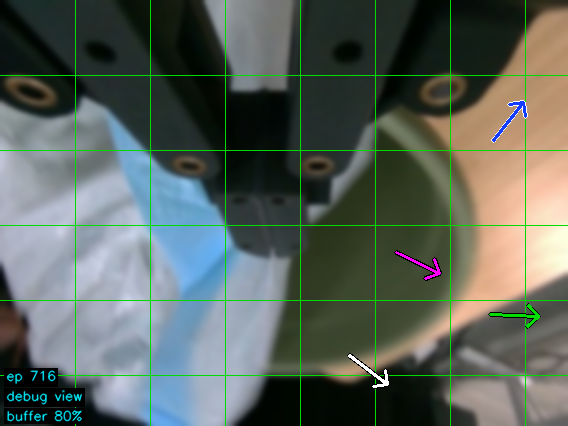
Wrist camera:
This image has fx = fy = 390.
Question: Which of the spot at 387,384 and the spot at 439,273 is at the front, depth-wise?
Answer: spot at 439,273

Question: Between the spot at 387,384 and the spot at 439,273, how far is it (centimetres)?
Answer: 168.7

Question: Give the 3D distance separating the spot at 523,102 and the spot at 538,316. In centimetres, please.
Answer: 159.6

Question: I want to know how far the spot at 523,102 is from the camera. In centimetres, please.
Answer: 30.8

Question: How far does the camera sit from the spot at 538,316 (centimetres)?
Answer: 154.6

